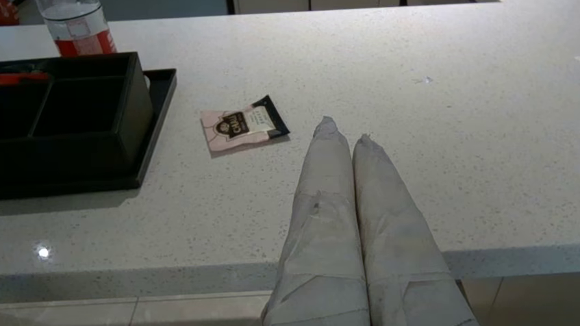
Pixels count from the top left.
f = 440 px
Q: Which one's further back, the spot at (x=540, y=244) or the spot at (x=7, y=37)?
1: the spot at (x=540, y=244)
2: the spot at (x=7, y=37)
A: 2
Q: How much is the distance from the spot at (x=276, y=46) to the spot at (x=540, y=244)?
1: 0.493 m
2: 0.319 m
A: 1
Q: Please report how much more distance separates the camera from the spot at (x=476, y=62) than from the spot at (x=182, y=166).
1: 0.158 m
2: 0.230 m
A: 1
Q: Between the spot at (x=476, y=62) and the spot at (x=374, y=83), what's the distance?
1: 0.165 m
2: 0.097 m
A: 1
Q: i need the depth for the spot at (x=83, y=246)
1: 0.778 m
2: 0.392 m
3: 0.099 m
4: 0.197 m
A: 2
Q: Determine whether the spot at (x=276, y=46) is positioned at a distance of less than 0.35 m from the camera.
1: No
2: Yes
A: 1
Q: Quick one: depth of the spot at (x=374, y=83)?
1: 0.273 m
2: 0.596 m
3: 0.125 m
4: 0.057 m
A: 2
